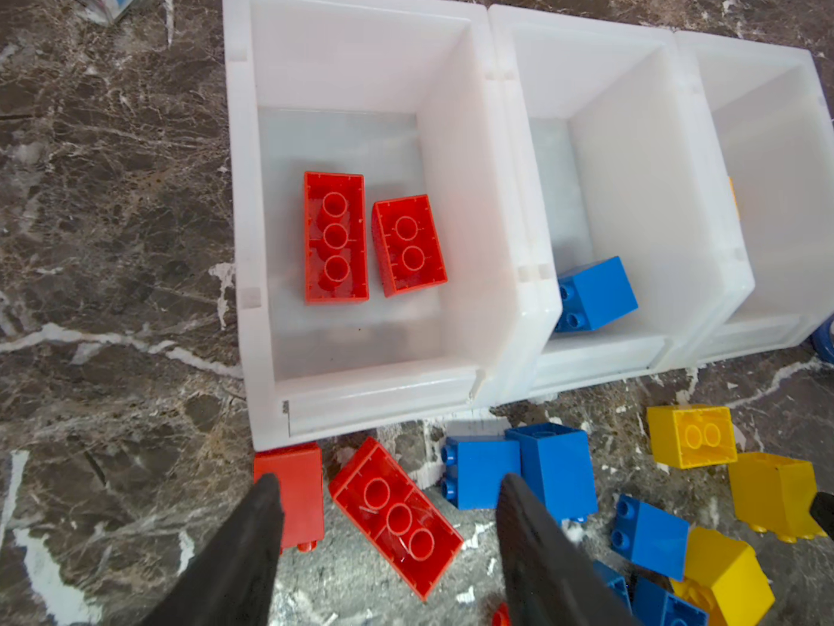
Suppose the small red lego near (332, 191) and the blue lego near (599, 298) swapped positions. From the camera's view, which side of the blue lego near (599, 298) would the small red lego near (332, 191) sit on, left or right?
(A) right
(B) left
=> A
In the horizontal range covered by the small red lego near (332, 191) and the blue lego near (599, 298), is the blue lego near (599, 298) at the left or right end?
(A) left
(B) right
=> B
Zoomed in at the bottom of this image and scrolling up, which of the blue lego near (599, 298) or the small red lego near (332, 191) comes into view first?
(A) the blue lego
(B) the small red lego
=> A
